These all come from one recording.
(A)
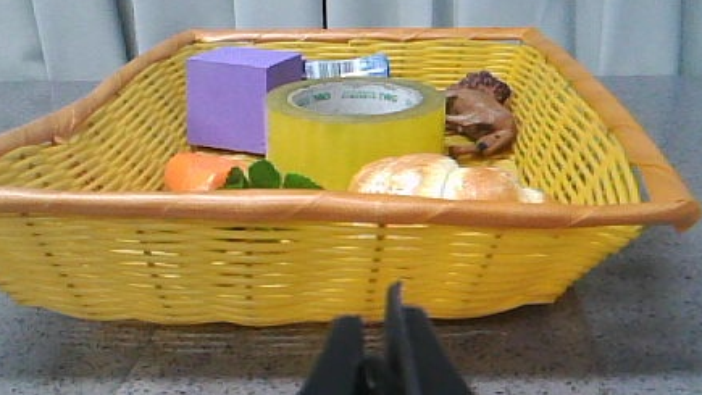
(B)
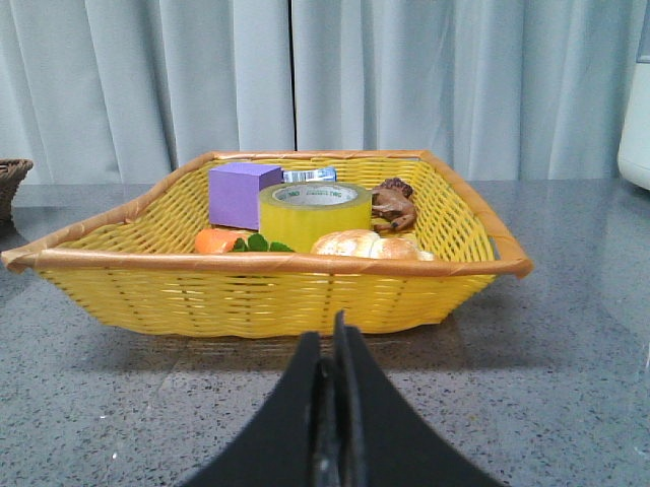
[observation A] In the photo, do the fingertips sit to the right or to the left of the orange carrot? right
